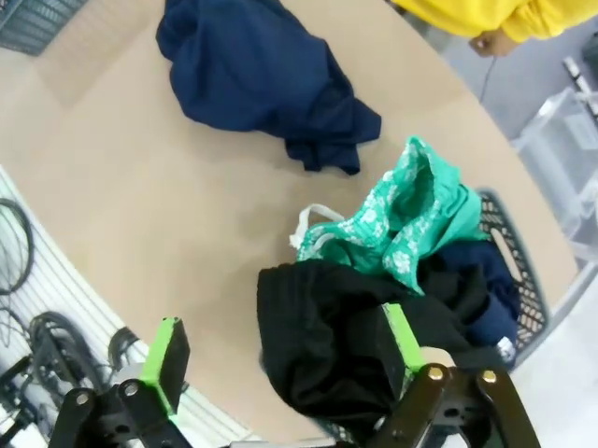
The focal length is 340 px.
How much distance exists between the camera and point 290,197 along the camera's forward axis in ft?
1.412

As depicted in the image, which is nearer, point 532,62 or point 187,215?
point 187,215

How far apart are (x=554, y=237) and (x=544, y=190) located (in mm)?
1126

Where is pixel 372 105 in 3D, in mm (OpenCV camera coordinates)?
(96, -163, 413)

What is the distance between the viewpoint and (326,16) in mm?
393

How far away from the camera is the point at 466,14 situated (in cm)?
42.2

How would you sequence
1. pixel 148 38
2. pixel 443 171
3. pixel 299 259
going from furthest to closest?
1. pixel 148 38
2. pixel 299 259
3. pixel 443 171

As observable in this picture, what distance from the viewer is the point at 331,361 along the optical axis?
0.286m

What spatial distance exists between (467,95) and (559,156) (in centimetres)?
128.5

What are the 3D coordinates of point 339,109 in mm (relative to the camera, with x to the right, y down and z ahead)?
(47, -138, 364)

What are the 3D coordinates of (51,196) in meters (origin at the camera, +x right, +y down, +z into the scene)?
(-0.376, -0.055, 0.423)

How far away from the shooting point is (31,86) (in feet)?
1.293

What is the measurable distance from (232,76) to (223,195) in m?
0.159

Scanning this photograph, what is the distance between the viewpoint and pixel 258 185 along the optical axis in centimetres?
42.8

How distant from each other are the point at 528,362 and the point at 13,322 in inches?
80.38

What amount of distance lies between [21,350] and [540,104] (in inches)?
84.32

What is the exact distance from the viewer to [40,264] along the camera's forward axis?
22.83 inches

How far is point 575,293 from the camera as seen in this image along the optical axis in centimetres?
136.3

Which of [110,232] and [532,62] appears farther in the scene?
[532,62]

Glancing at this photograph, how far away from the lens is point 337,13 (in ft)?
1.286

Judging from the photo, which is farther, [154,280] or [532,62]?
[532,62]

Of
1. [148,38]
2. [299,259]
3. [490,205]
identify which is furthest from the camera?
[148,38]

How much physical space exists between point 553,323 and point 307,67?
1799 mm
